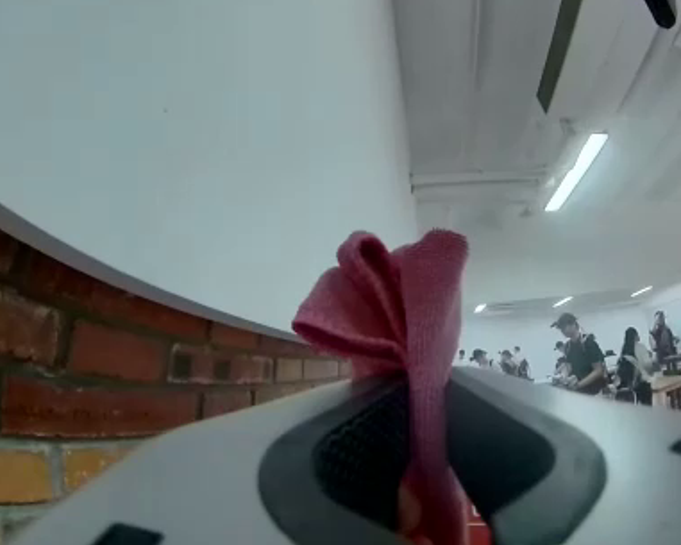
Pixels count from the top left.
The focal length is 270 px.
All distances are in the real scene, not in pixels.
The point at [445, 150] and the point at [449, 252] are 251.6 cm apart.
The point at [526, 15] and the point at [451, 11] are 49.3 cm apart.
The point at [458, 31] and the point at [494, 81] are 51.6 cm apart.
